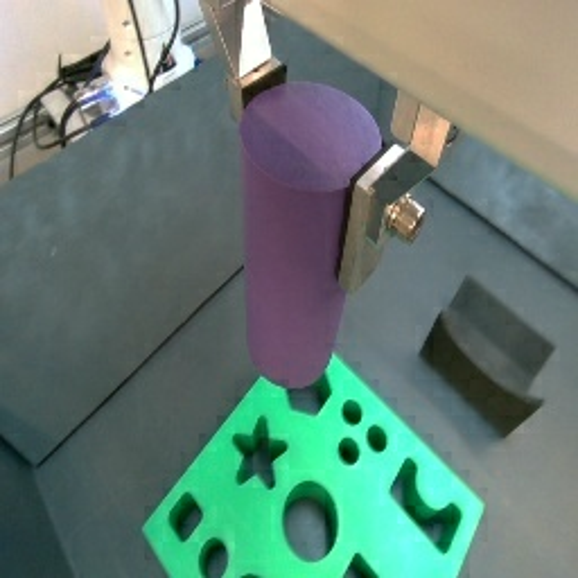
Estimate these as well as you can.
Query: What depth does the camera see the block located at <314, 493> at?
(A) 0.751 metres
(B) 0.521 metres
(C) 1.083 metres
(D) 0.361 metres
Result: (D)
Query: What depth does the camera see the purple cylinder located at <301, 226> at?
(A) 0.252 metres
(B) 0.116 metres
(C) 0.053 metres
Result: (B)
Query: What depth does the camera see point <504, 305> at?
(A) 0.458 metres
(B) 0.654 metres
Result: (A)
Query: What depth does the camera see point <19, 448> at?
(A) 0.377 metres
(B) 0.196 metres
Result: (A)
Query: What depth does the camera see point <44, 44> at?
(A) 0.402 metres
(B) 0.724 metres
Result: (B)
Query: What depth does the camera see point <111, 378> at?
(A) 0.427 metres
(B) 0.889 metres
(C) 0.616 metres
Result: (A)
